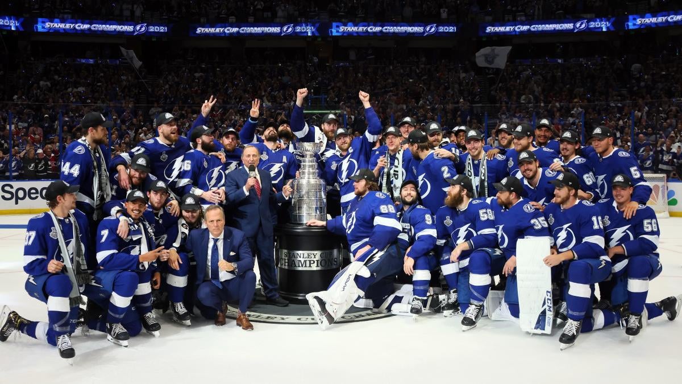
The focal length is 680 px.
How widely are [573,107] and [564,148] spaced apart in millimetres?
8608

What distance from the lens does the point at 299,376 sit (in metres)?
4.69

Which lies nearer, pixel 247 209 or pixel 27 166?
pixel 247 209

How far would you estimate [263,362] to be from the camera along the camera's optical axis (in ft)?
16.4

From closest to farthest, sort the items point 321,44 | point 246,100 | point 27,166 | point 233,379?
point 233,379 → point 27,166 → point 246,100 → point 321,44

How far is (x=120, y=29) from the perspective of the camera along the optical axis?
2547 centimetres

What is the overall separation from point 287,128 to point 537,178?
119 inches

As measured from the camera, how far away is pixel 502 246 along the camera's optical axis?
612 cm

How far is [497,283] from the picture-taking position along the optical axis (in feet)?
24.3

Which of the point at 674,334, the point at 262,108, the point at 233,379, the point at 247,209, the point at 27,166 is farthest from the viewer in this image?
the point at 262,108

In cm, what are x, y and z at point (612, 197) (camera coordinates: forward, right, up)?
(645, 256, -5)

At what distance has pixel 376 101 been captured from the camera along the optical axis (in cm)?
2295

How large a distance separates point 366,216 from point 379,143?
2446mm

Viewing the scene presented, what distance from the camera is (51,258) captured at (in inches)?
203

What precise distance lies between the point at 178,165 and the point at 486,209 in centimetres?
298

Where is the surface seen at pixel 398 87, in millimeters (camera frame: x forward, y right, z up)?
(25031, 2112, 3808)

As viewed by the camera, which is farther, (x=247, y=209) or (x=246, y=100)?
(x=246, y=100)

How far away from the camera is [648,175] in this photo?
14.1 m

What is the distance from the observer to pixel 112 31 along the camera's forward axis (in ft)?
83.3

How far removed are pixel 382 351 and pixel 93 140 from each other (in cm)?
299

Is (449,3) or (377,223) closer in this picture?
(377,223)

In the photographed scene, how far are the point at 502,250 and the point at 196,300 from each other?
9.28 feet

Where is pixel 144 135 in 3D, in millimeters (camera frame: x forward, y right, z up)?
(15250, -4393, 1255)
